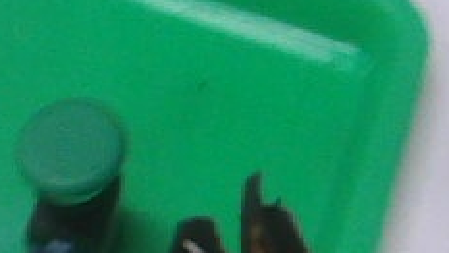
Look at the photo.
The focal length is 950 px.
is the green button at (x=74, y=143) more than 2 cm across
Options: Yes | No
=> Yes
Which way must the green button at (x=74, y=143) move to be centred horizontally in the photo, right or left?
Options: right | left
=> right
